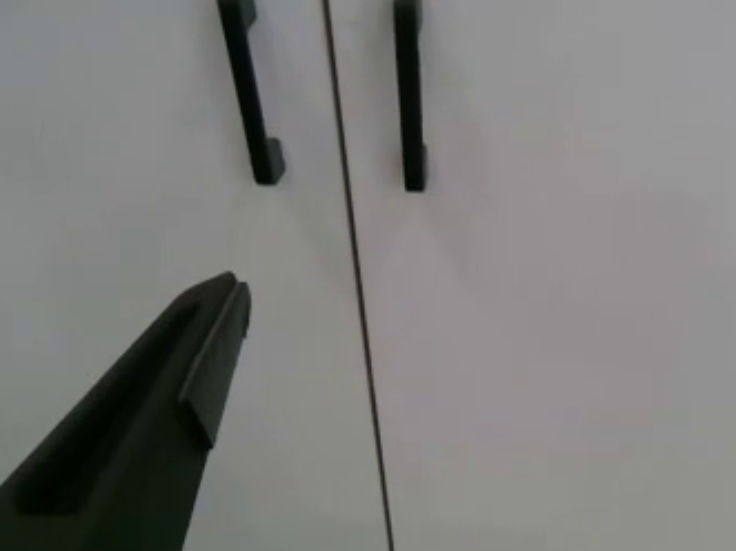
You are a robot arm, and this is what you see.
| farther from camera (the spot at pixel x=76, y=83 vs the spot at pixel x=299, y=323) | The spot at pixel x=299, y=323. |
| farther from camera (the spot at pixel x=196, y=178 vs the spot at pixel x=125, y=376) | The spot at pixel x=196, y=178. |
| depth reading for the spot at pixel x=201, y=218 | 44 cm. |
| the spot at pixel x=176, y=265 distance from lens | 46 cm. |
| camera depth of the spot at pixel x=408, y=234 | 42 cm. |
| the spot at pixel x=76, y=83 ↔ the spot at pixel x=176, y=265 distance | 11 cm. |
